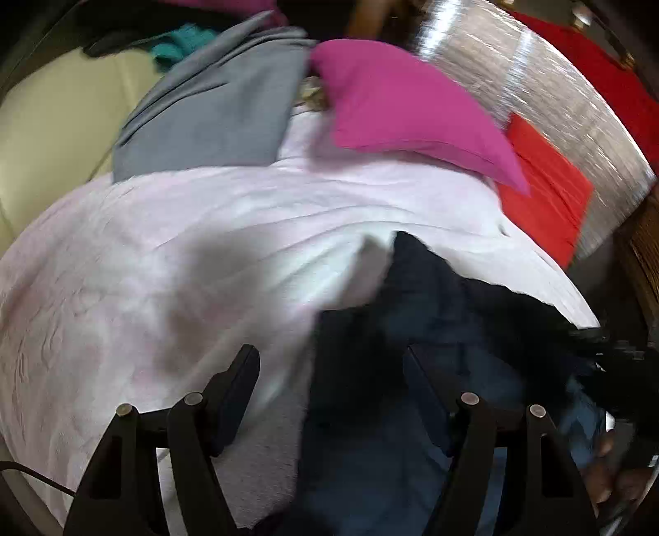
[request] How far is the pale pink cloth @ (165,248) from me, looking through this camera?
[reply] 192 mm
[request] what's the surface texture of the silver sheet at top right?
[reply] shiny, crinkled, foil-like
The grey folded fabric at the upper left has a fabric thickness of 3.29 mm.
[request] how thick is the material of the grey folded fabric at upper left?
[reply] 3.29 mm
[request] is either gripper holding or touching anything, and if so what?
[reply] The right gripper is over the dark navy fabric and seems to be touching it, but a firm grip isn't clear.
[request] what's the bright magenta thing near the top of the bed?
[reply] It looks like a pillow or cushion.
